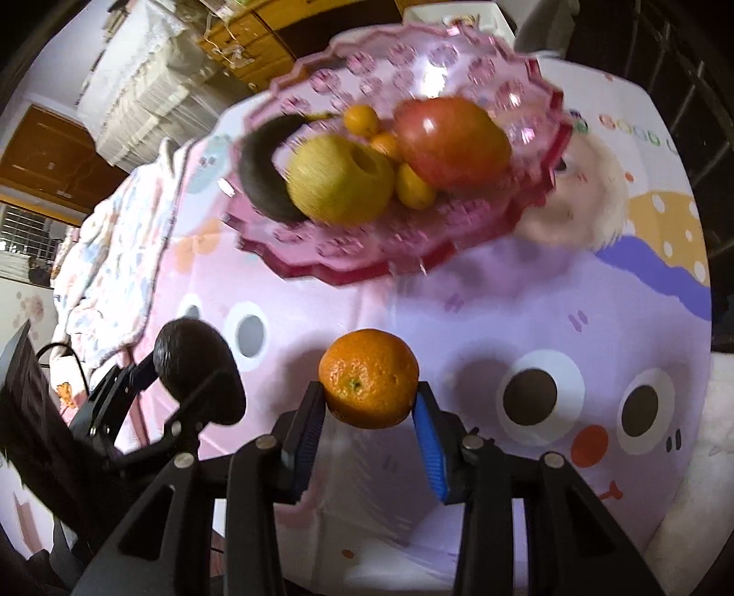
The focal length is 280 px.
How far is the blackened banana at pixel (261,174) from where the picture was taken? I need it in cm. 18.5 cm
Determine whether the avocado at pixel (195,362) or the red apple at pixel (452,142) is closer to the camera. The red apple
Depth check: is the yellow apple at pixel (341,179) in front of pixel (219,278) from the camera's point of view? Yes
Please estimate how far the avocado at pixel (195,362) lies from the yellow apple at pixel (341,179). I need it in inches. 5.6 in
